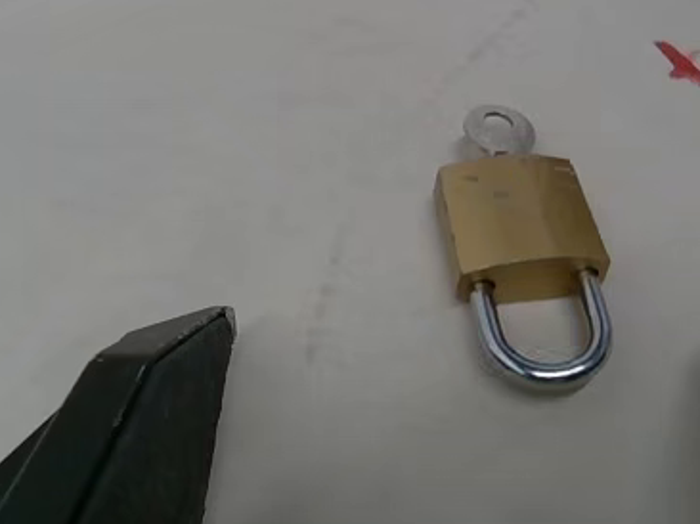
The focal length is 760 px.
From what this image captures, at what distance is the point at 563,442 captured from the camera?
98 mm

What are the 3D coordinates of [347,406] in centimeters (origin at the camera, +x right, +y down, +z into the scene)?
(0.0, 2.0, 10.3)

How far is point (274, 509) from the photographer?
0.09m

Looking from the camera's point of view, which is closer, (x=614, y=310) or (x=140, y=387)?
(x=140, y=387)

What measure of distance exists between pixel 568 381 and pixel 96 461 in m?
0.06

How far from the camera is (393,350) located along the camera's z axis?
0.11 m

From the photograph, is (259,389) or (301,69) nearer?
(259,389)

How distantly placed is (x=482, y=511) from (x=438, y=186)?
51mm

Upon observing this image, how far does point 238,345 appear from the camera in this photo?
0.11m

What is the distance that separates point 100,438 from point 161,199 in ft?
0.21

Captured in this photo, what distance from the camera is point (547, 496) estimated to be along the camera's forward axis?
9.4 cm

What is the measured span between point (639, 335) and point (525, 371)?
0.78 inches

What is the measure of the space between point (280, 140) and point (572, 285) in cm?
5.7

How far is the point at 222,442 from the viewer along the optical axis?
0.10 m

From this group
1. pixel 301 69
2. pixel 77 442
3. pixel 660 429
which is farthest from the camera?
pixel 301 69

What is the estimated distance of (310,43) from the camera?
0.15 metres

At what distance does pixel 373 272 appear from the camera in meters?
0.12

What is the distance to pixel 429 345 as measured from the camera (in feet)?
0.35

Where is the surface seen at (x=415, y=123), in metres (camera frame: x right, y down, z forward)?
(0.012, -0.025, 0.136)

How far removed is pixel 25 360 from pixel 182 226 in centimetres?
3.0

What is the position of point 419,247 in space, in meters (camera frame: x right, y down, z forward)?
(0.011, -0.002, 0.119)

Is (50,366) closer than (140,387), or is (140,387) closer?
(140,387)

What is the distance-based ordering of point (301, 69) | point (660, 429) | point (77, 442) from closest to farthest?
1. point (77, 442)
2. point (660, 429)
3. point (301, 69)
